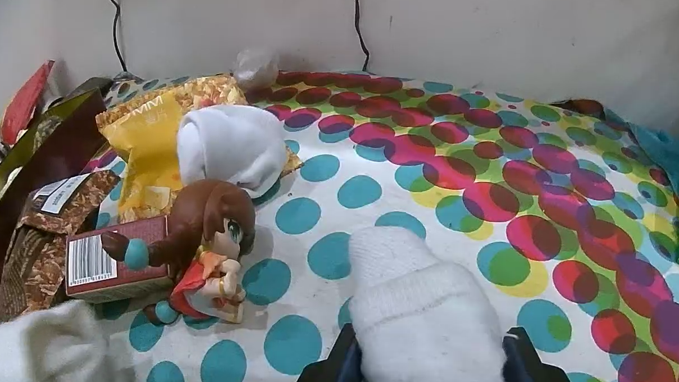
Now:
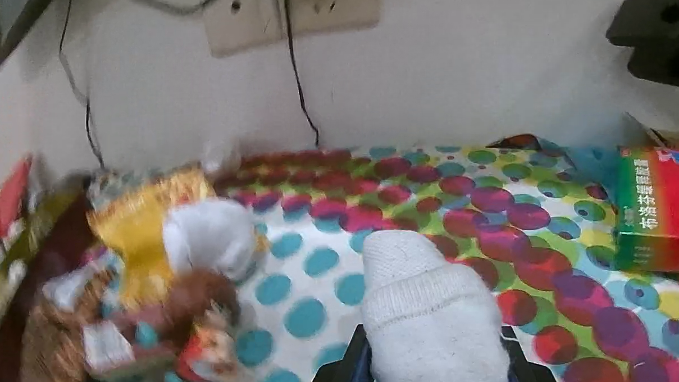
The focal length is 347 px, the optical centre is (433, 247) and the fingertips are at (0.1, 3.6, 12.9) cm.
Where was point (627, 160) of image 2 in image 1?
out of view
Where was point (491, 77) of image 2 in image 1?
[570, 31]
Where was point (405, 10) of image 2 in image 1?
out of view
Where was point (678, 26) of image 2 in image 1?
out of view
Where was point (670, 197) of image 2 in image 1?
out of view
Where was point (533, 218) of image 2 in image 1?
[598, 188]
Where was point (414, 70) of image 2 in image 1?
[488, 7]
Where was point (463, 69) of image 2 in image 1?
[541, 17]
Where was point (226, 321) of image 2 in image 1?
[238, 246]
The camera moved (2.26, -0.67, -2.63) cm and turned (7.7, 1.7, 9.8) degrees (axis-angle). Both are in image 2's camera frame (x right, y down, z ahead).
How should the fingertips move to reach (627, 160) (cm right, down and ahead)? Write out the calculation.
In image 1: out of view, so can't triangulate
Depth by eye ≈ 22.0 cm
Right of the camera ≈ 14.3 cm
Down from the camera ≈ -6.4 cm
From the fingertips = (right, down, depth) − fingertips = (14.3, -6.4, 22.0) − (0.1, 3.6, 12.9) = (14.2, -10.0, 9.1) cm
Would the fingertips close on that exact spot? no
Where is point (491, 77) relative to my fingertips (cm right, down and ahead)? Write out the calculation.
In image 1: (570, 31)
Lens distortion: too large to triangulate
Depth by eye ≈ 26.4 cm
Right of the camera ≈ 4.9 cm
Down from the camera ≈ -14.3 cm
From the fingertips = (right, down, depth) − fingertips = (4.9, -14.3, 26.4) − (0.1, 3.6, 12.9) = (4.8, -17.9, 13.5) cm
Would the fingertips close on that exact spot? no
